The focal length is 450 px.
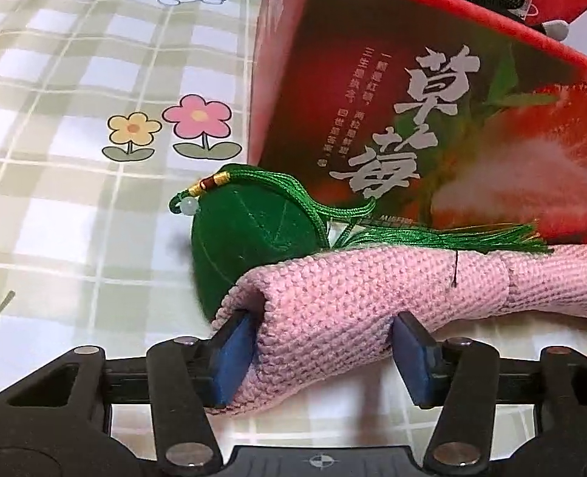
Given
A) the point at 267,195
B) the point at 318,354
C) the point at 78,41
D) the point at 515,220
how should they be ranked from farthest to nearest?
1. the point at 78,41
2. the point at 515,220
3. the point at 267,195
4. the point at 318,354

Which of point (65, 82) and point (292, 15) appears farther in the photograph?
point (65, 82)

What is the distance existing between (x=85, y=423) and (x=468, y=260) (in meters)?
0.160

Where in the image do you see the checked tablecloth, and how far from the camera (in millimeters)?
[27,94], 234 millimeters

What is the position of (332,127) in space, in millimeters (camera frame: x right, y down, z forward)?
(16, -46, 186)

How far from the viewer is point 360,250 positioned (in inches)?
6.29

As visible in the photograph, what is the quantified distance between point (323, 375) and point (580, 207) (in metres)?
0.191

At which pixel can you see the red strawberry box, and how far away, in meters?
(482,119), 0.180 meters

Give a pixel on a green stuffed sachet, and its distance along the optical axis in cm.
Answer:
(257,234), 16.3 cm

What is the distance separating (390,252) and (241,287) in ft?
0.187

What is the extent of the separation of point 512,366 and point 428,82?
11.7cm

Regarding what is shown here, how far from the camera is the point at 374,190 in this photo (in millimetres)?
217

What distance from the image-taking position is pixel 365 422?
0.176 metres

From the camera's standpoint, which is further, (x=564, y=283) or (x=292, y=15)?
(x=564, y=283)

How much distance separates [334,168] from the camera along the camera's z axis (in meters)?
0.204

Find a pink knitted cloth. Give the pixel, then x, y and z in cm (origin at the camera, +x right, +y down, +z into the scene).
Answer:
(391,295), at (3.3, 1.9, 15.0)

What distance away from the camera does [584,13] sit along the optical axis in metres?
0.337

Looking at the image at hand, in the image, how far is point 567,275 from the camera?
20.1cm

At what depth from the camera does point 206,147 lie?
0.247 m

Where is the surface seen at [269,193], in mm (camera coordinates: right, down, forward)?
(-9, -17, 170)

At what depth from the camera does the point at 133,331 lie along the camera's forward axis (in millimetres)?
176
